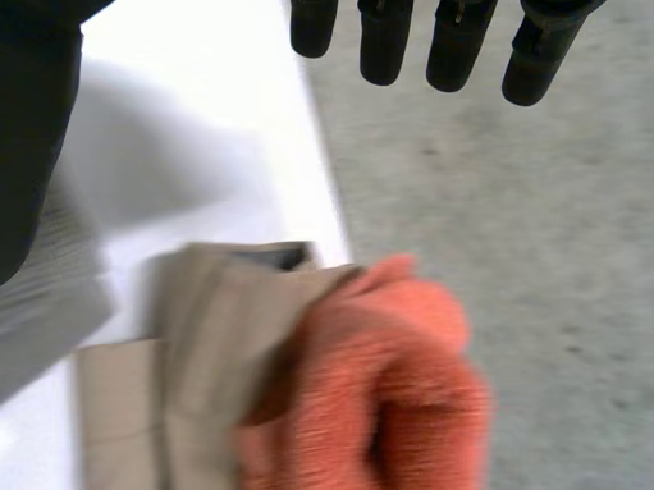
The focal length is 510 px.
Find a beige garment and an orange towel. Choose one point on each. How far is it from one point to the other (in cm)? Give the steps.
Beige garment: at (118, 376), depth ≈ 17.6 cm
Orange towel: at (362, 447), depth ≈ 14.8 cm
Difference in the image plane ≈ 8.3 cm
Depth difference = 17.6 - 14.8 = 2.8 cm
Distance = sqrt(difference in the image plane^2 + depth difference^2) = sqrt(8.3^2 + 2.8^2) = 8.8 cm
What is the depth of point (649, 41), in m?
0.426
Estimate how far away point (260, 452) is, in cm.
16.0
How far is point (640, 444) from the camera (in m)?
0.521
